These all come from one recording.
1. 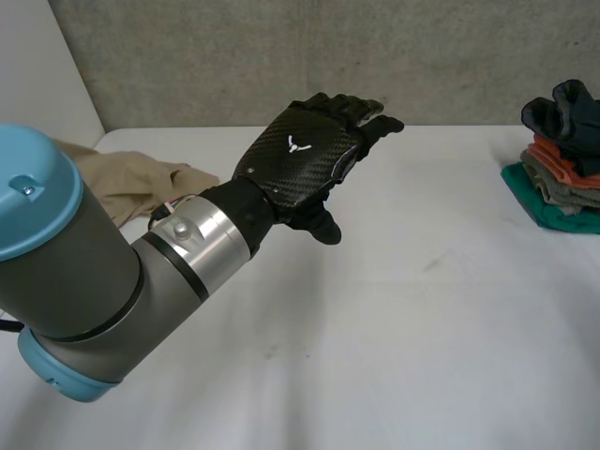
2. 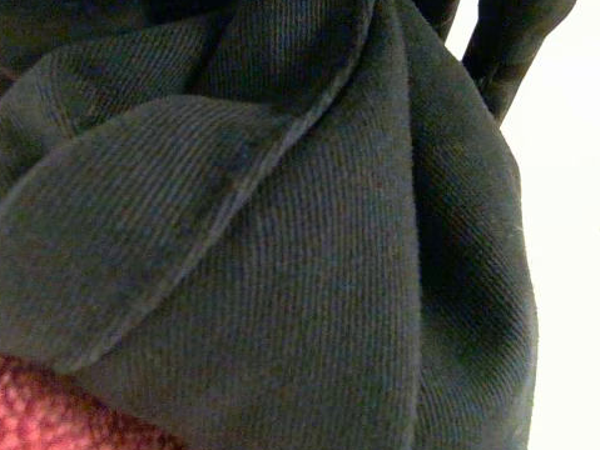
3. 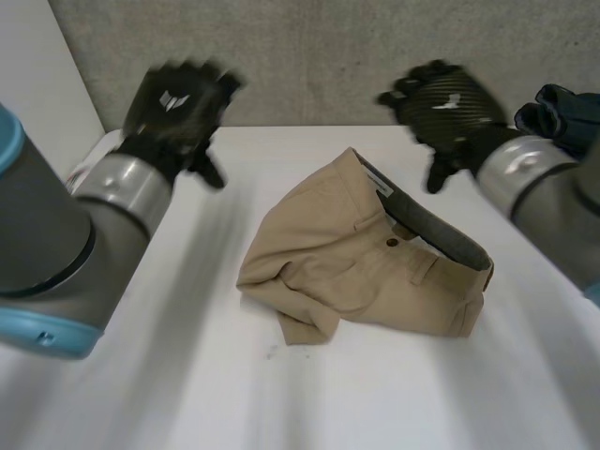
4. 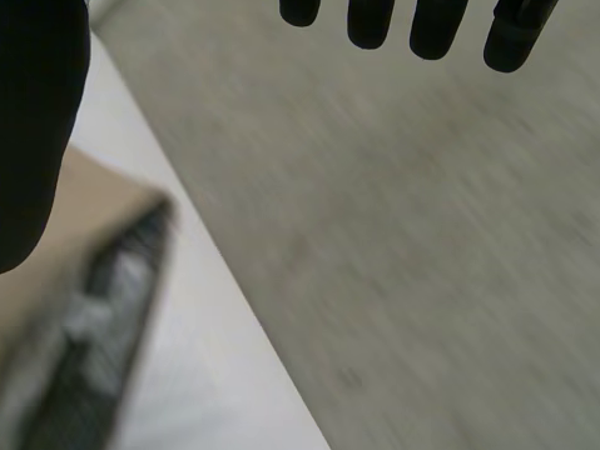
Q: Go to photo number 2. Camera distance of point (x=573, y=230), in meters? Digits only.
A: 0.517
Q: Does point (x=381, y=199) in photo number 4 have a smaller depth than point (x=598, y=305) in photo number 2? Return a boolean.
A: False
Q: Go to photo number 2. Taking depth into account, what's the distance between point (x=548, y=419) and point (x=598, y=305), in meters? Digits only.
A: 0.123
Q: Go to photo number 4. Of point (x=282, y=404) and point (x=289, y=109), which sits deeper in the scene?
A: point (x=289, y=109)
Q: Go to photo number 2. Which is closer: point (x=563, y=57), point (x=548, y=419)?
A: point (x=548, y=419)
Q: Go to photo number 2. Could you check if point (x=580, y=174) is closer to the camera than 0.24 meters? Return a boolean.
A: False
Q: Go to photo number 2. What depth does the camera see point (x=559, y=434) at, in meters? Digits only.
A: 0.451
